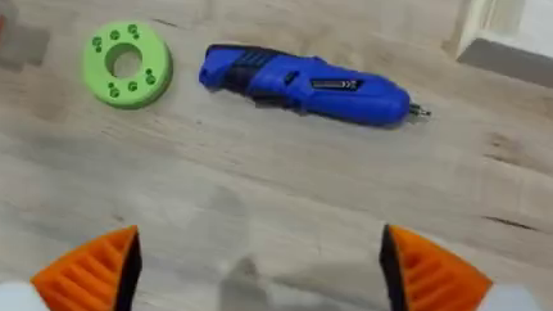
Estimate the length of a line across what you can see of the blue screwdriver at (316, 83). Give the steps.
Actual span ≈ 5.0 cm
Endpoints: (311, 112), (321, 59)
Span in the image = sqrt((321 - 311)^2 + (112 - 59)^2) = 54 px
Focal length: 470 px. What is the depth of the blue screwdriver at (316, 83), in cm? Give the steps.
Depth = focal length * actual span / span in the image = 470 * 5.0 / 54 = 43.5 cm
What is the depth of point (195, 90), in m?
0.49
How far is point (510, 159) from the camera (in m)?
0.47
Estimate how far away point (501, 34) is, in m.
0.43
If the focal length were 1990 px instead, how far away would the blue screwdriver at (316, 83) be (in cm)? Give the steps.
Depth = focal length * actual span / span in the image = 1990 * 5.0 / 54 = 184.3 cm
